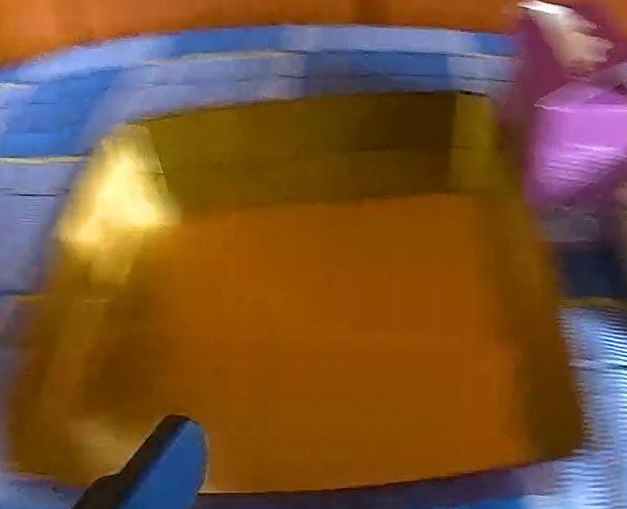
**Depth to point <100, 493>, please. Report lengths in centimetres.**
8.2 cm

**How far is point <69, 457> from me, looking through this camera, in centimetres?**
26.7 cm

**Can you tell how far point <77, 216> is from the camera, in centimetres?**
32.7 cm

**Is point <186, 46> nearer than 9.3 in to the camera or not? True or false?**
False

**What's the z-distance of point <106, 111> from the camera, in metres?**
0.510 m

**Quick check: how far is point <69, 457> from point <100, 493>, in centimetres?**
22.4 cm

